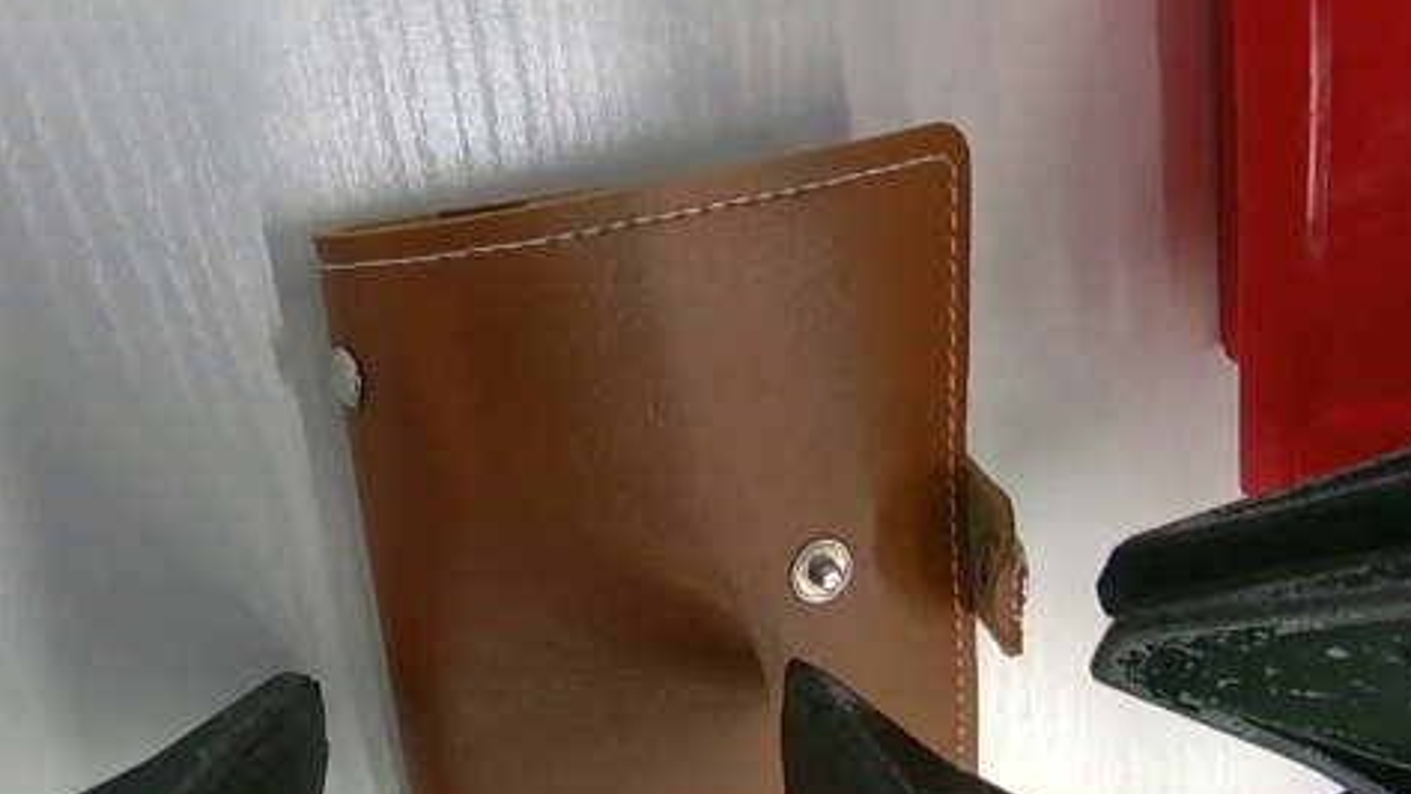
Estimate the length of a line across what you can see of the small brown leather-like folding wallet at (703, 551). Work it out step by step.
True size ≈ 8.2 cm
Edge pixels: (380, 609), (1003, 499)
Apparent size = √((1003 - 380)² + (609 - 499)²) = 633 px
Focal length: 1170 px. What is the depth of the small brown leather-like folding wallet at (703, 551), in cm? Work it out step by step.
Depth = focal length × true size / apparent size = 1170 × 8.2 / 633 = 15.2 cm
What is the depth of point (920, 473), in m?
0.152
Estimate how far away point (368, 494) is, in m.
0.139
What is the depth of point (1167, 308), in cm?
19.7
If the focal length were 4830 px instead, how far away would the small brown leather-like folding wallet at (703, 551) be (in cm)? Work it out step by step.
Depth = focal length × true size / apparent size = 4830 × 8.2 / 633 = 62.6 cm
